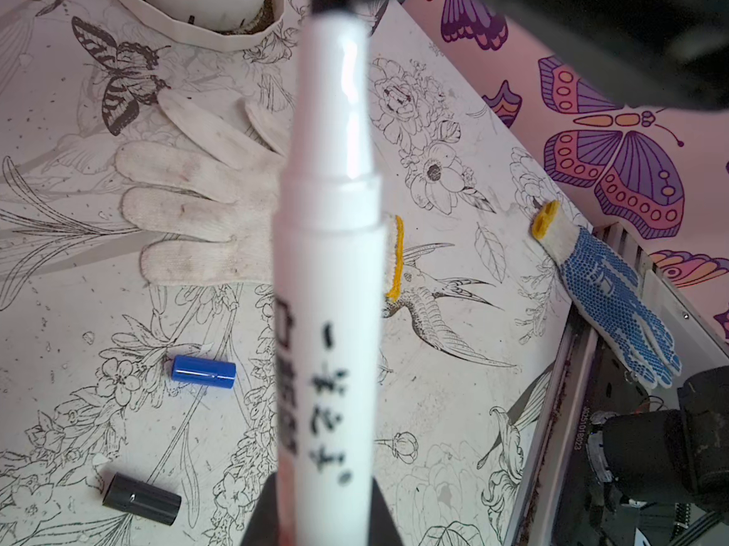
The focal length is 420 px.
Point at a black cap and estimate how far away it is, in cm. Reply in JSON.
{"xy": [136, 498], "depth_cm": 19.8}
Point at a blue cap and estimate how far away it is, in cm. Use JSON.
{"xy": [194, 370], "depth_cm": 23.4}
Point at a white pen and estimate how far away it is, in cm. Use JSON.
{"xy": [315, 531], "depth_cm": 5.6}
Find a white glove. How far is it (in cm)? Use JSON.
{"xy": [236, 177], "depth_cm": 30.0}
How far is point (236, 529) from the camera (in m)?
0.22
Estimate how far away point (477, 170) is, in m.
0.45
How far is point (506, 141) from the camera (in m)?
0.51
